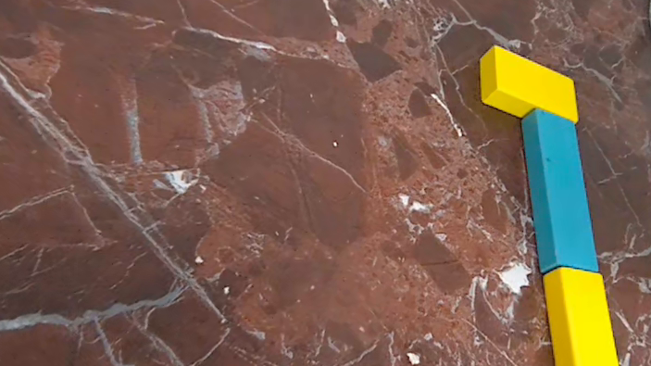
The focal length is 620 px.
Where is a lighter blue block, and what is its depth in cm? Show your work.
Pixel: (552, 143)
Opposite edges: (548, 112), (569, 267)
Size in the image = sqrt((569 - 548)^2 + (267 - 112)^2) = 156 px
Real size: about 8.8 cm
Distance = focal length * real size / size in the image = 620 * 8.8 / 156 = 35.0 cm
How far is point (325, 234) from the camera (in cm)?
27.9
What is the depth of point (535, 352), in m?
0.31
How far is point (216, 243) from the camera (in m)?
0.25
